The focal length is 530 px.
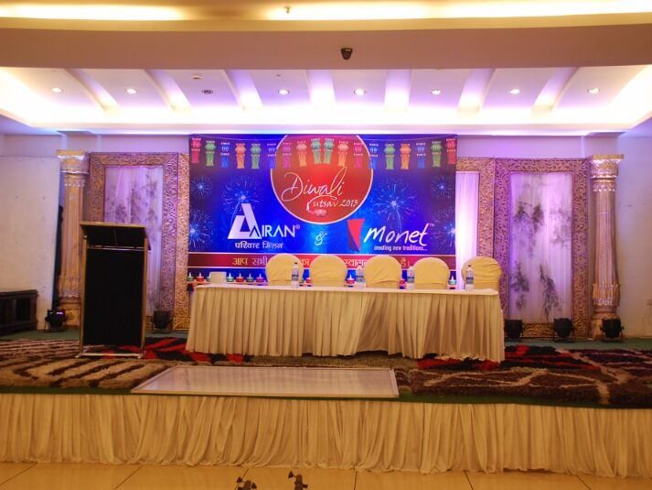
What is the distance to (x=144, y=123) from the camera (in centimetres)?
810

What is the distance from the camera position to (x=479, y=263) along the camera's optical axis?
6.10 metres

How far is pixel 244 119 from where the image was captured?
809 centimetres

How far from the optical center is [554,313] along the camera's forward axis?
26.1 feet

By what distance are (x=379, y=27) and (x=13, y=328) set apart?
20.9 feet

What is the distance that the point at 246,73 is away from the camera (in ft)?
23.1

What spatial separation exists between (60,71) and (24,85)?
102cm

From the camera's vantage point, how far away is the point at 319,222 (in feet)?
26.7

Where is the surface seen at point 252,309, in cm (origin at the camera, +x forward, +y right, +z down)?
(522, -72, 63)

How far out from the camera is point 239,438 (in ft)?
11.1

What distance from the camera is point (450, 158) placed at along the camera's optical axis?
7.97 m

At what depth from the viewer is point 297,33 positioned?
4689 millimetres

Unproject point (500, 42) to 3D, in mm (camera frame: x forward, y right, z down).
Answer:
(4807, 1581, -1829)

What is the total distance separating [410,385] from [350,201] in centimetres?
474

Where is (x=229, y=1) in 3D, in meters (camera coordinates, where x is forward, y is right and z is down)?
(4.49, -0.81, -2.05)

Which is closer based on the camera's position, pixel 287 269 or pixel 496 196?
pixel 287 269

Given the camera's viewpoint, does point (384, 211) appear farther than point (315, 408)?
Yes

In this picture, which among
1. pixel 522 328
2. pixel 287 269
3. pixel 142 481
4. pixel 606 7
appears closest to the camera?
pixel 142 481

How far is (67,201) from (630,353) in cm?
787

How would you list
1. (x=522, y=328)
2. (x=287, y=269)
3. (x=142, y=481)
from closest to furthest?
(x=142, y=481) → (x=287, y=269) → (x=522, y=328)

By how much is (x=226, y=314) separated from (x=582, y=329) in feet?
18.0

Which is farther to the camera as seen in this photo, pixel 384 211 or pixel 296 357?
pixel 384 211

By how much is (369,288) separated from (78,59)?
12.4 ft
